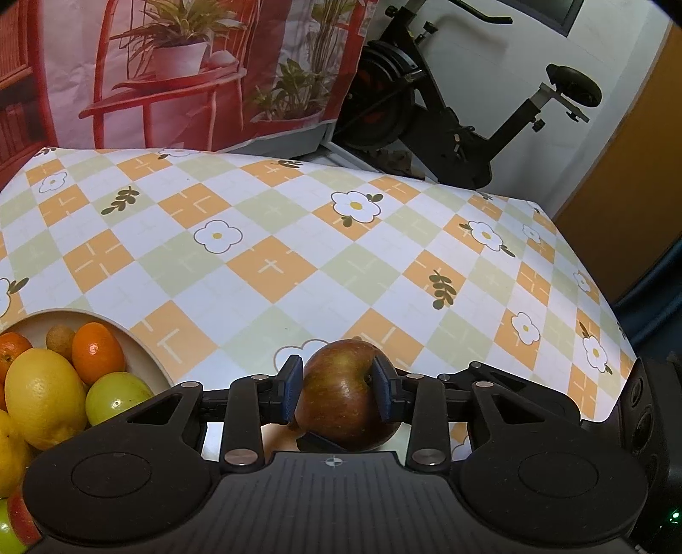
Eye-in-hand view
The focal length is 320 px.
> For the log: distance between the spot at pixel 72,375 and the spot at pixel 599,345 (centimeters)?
I'd say 53.9 centimeters.
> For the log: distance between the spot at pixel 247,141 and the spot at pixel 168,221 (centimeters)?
I'd say 76.8 centimeters.
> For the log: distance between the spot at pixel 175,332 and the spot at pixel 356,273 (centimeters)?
I'd say 15.9 centimeters.
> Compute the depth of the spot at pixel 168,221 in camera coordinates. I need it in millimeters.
About 265 millimeters.
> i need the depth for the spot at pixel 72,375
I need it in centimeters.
12.5 centimeters.
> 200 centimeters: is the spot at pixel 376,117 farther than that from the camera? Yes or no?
No
